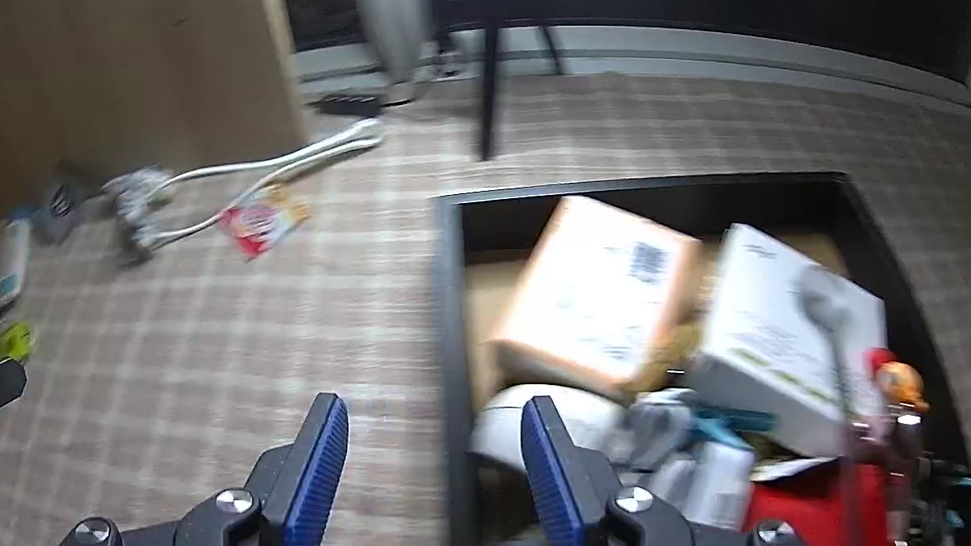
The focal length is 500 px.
To push the red packet at <271, 210> off the farther of the photo's left and right edges, which side of it do I poke, left or right?

left

Which side edge of the frame is the red packet at <271, 210> closest to: left or right?

left

